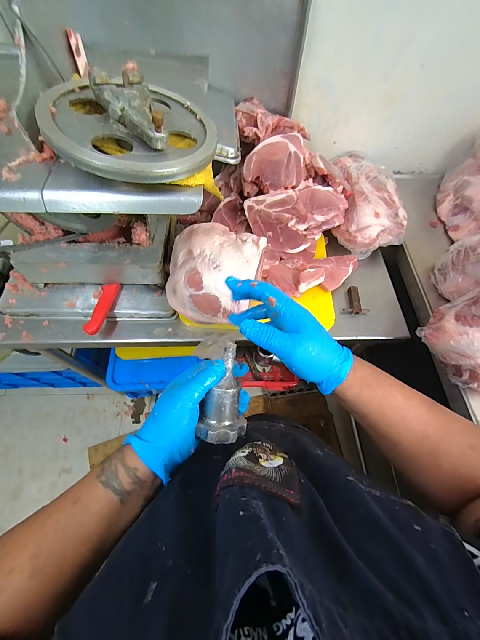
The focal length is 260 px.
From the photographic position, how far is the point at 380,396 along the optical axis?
0.889 ft

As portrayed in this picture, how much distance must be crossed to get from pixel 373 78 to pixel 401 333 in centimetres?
67.1

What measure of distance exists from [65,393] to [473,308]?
159.0 cm

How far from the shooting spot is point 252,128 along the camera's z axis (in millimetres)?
660

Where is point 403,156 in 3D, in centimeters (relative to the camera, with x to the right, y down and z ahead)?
(53.3, -53.6, 84.4)

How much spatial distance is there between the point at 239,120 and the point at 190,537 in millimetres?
825

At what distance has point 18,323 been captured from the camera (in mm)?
627

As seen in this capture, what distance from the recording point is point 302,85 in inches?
26.60

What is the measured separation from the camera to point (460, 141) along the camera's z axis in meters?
0.812

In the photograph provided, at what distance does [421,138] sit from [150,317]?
97.9cm

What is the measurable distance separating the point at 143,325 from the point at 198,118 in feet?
1.474

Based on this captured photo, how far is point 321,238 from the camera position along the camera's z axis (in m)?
0.745

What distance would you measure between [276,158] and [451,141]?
61.9 cm

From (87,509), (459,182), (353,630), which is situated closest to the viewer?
(353,630)

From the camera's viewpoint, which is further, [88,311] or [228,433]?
[88,311]

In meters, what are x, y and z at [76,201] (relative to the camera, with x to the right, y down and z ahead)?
(-0.200, -0.145, 0.317)

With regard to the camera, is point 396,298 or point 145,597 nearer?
point 145,597

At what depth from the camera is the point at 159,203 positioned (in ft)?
1.080

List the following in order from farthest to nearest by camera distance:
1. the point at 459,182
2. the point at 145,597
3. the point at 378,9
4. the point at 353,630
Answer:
1. the point at 459,182
2. the point at 378,9
3. the point at 145,597
4. the point at 353,630

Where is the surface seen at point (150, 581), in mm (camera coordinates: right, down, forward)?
(-62, 182, 180)

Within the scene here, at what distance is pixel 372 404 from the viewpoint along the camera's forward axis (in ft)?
0.895

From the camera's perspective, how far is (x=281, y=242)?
67.6cm

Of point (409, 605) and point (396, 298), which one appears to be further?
point (396, 298)
